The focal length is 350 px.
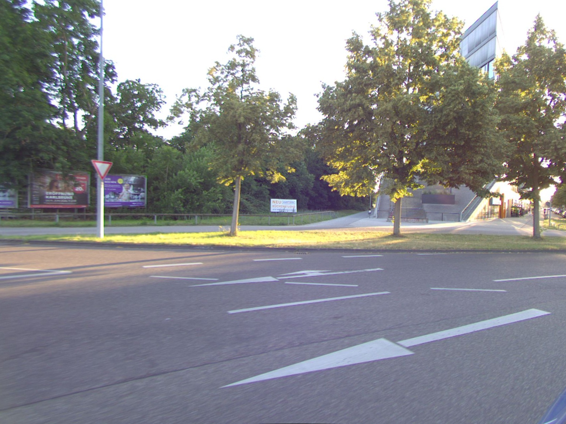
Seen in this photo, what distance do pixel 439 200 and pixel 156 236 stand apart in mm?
38890

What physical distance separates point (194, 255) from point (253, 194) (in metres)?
34.6

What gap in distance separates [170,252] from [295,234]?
8.13 meters

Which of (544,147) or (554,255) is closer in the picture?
(554,255)

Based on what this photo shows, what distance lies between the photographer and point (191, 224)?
2248cm

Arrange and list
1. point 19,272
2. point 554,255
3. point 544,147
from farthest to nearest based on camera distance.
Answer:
point 544,147
point 554,255
point 19,272

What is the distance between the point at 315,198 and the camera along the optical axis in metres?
66.4

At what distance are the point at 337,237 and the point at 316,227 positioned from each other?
18.7 ft

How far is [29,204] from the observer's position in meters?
24.6

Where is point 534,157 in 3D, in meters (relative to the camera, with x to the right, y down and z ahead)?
(15.24, -3.21, 20.56)

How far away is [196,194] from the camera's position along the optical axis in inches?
1203

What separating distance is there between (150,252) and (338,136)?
424 inches

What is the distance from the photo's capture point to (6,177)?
74.2 feet

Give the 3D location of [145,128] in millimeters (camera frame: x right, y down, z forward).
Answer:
(-16222, -9525, 42126)

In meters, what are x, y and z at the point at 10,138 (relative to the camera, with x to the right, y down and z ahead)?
(-16.62, -4.35, 22.21)

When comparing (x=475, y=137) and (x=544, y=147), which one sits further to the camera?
(x=544, y=147)

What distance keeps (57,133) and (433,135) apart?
2341cm

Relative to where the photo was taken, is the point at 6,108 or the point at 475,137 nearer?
the point at 475,137

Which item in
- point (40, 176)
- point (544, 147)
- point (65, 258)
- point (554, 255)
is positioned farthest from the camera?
point (40, 176)

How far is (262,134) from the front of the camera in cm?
1502

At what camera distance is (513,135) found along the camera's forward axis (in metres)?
18.1

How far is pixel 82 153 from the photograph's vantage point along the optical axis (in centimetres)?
2491

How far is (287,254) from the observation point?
1117 centimetres
